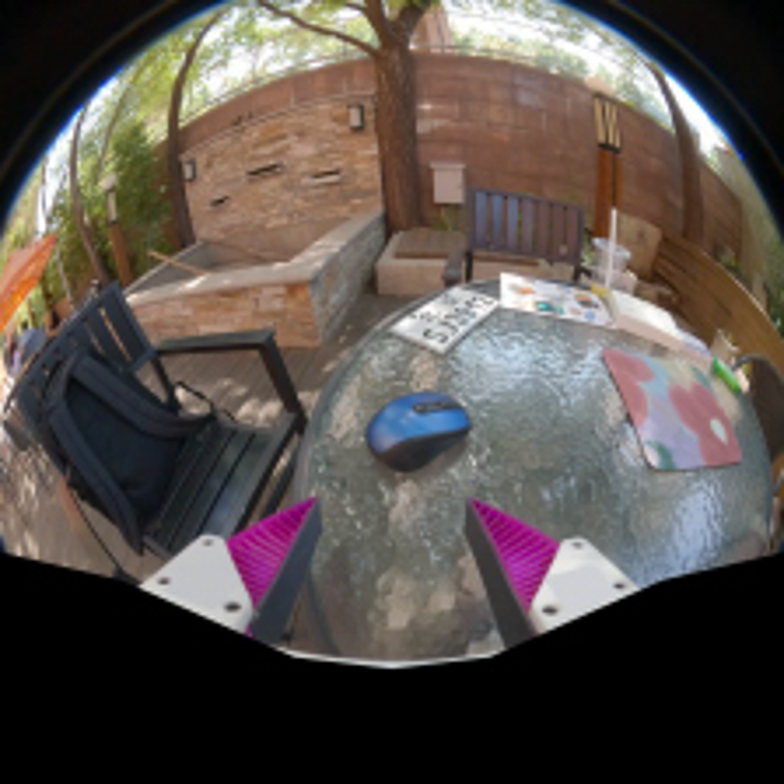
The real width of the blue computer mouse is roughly 5.8 centimeters.
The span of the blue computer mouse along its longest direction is 8.1 centimeters.
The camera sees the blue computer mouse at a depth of 23.7 centimeters.
